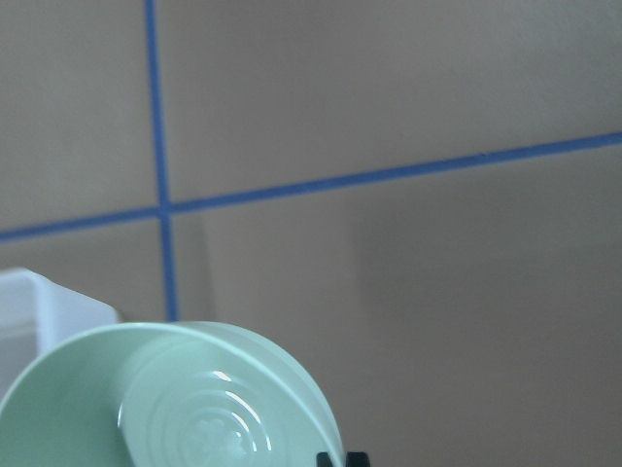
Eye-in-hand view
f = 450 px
Kindly provide the distance between the surface at (468, 384) and the surface at (378, 97). No need to be exact. Tell me briefly.
Answer: ~239 mm
How far does the camera sit from the surface at (378, 97)? No need to be exact. Tell me briefly.
Answer: Looks like 385 mm.
Is the distance from the camera to the surface at (132, 443) smaller than the distance from the camera to the surface at (395, 181)?
Answer: Yes.
Is the distance from the camera to the surface at (106, 120) greater than the distance to the surface at (468, 384)?
Answer: Yes.
